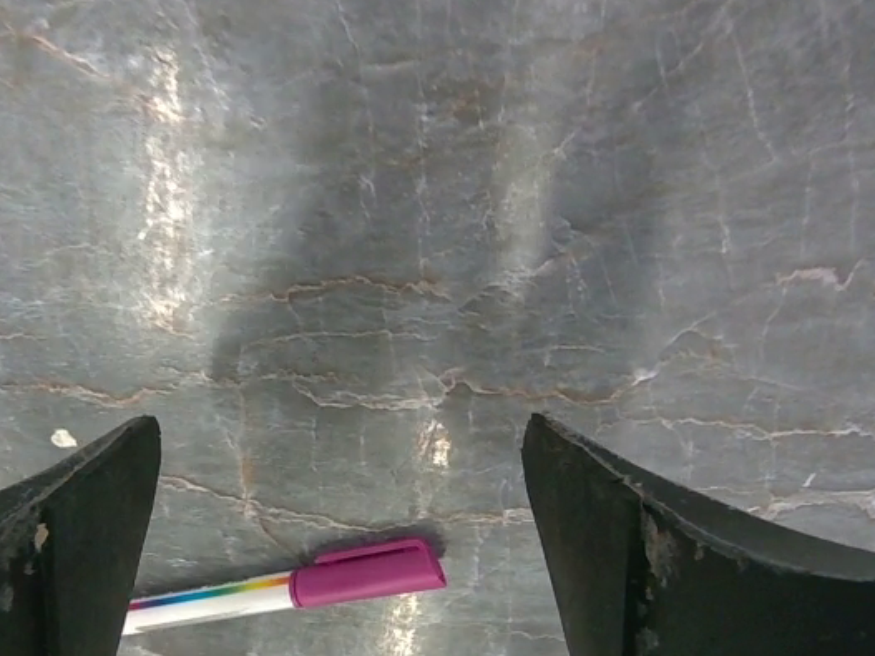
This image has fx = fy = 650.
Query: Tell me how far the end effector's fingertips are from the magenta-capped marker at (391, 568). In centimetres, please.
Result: 5.4 centimetres
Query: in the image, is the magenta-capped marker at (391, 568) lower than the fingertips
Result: yes
